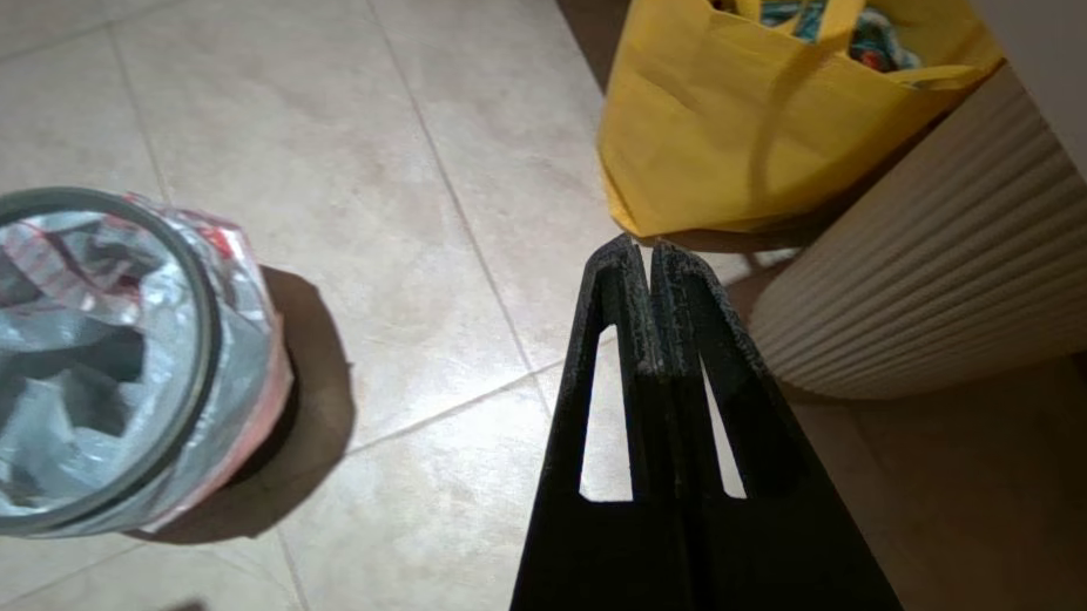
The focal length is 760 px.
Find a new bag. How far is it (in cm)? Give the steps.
Location: (38, 339)
Opposite edges: (51, 188), (82, 536)
Apparent span = √((82 - 51)² + (536 - 188)²) = 349 px
True span ≈ 26.4 cm
Distance from the camera = focal length · true span / apparent span = 760 · 26.4 / 349 = 57.5 cm
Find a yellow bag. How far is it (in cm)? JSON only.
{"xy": [767, 93], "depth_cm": 59.4}
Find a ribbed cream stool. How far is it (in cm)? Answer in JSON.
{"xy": [953, 269], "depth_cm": 42.9}
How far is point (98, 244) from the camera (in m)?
0.612
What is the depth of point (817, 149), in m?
0.631
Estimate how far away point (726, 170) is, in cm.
70.4
